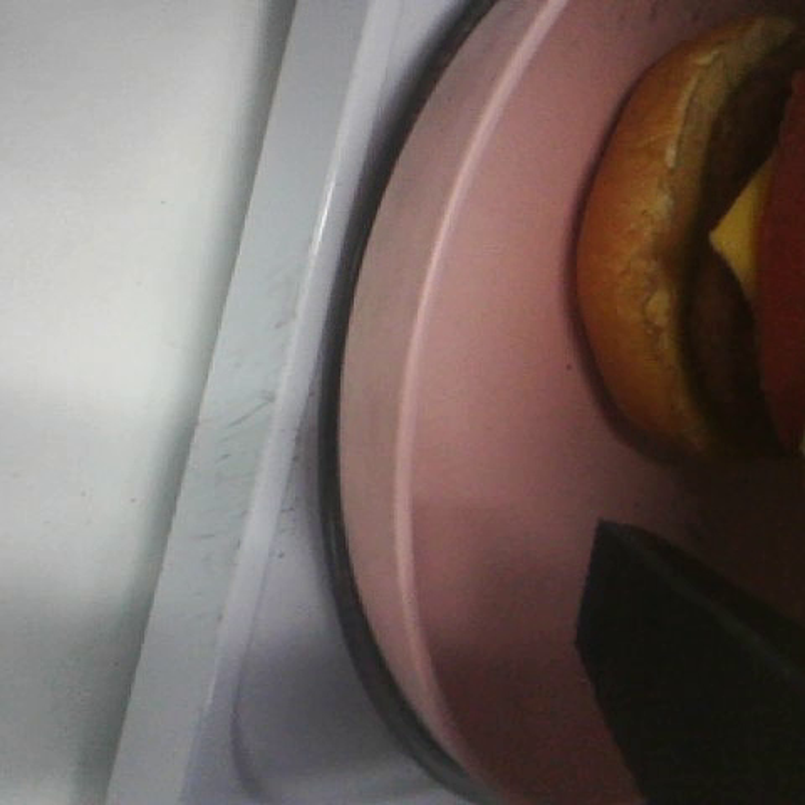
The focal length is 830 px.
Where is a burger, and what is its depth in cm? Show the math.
Position in the image: (696, 244)
Edge pixels: (696, 39), (696, 455)
Size in pixels = 455 - 39 = 416 px
Physical size ≈ 9.6 cm
Depth = focal length × physical size / size in pixels = 830 × 9.6 / 416 = 19.2 cm
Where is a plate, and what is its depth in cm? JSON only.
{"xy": [485, 451], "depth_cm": 19.7}
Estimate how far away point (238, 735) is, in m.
0.179
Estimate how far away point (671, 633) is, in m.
0.098
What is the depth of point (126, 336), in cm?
19.7
